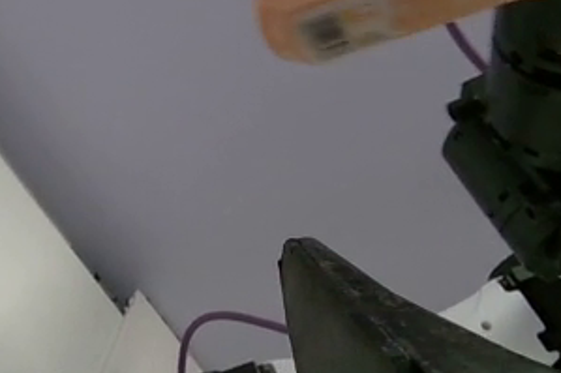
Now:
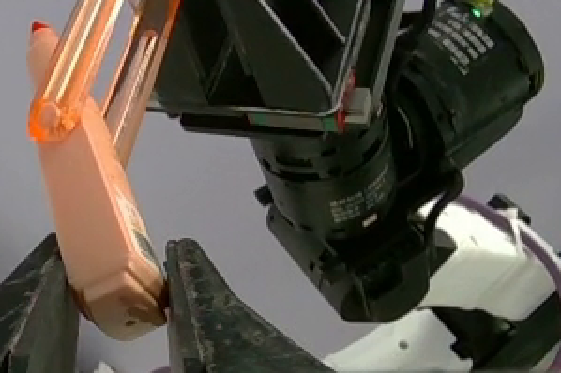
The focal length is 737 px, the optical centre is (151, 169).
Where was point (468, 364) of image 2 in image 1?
[554, 358]
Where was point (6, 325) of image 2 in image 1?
on the gripper
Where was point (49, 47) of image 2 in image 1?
moved
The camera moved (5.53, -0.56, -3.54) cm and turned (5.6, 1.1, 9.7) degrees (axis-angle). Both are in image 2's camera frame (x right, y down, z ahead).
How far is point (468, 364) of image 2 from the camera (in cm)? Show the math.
In image 1: (554, 358)
Lens distortion: small
With the camera's turn undone = (554, 358) rotated by (-5.6, -1.1, -9.7) degrees = (578, 363)
Disparity in x = 578 - 468 = 110 px
Pixels from centre = 578 - 151 = 427 px
Depth = (focal length × move right - pixels from centre × move ahead) / disparity = (737 × 5.53 - 427 × (-3.54)) / 110 = (4075.61 - (-1511.58)) / 110 = 5587.19 / 110 = 50.8 cm
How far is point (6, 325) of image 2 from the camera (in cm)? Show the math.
In image 1: it moves with the camera, so can't triangulate
Depth by eye ≈ 9.6 cm
